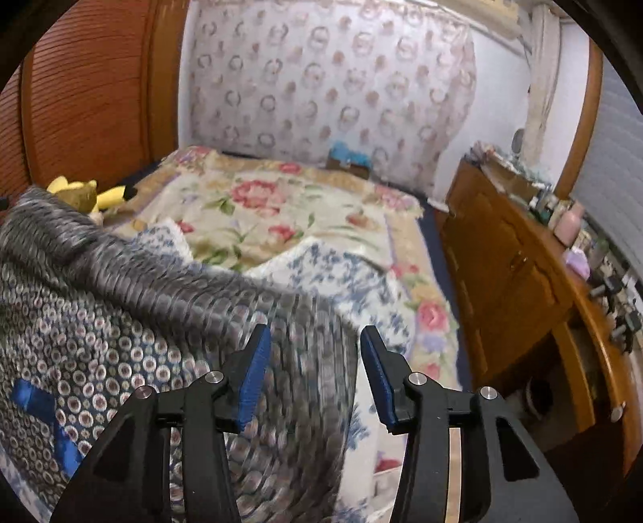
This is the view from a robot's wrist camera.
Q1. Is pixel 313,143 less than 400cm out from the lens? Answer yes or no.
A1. Yes.

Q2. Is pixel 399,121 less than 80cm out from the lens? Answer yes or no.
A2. No.

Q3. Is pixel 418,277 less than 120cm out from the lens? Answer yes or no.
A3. Yes.

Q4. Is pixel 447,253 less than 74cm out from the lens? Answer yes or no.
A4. No.

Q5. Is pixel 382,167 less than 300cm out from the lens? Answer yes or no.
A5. Yes.

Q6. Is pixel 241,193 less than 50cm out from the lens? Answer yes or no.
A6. No.

